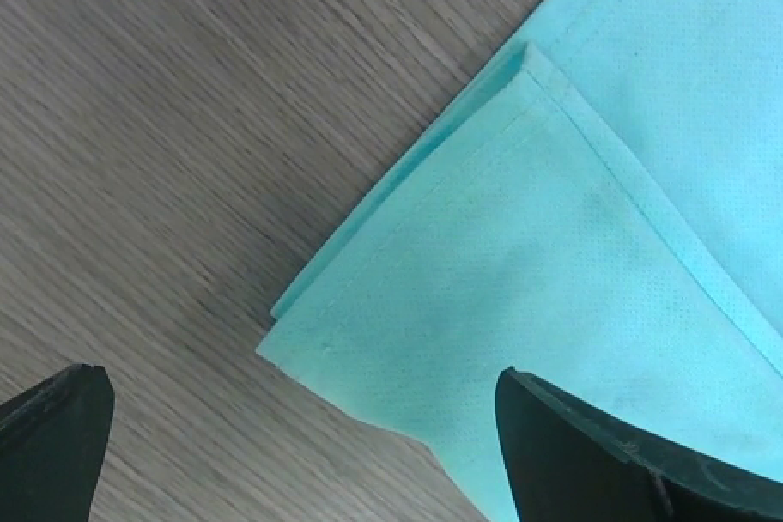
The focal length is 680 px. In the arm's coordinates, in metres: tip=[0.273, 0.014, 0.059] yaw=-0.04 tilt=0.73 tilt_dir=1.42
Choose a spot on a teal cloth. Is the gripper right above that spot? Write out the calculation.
Teal cloth: pixel (627, 218)
Spot straight below the gripper: (288, 346)
Error right in the image ~ 0.101 m
Error up in the image ~ 0.037 m
Image right, in the arm's axes = (cos(yaw), sin(yaw)) = (cos(-0.04), sin(-0.04)) = (0.999, -0.040)
Image up, in the arm's axes = (-sin(yaw), cos(yaw)) = (0.040, 0.999)
Move = error right * image right + error up * image up = 0.101 * (0.999, -0.040) + 0.037 * (0.040, 0.999) = (0.102, 0.033) m
New position = tip + move = (0.273, 0.014) + (0.102, 0.033) = (0.375, 0.047) m
Length of the move = sqrt(0.102**2 + 0.033**2) = 0.107 m
Lined up (within 0.02 m)? 0.107 >= 0.02, so no
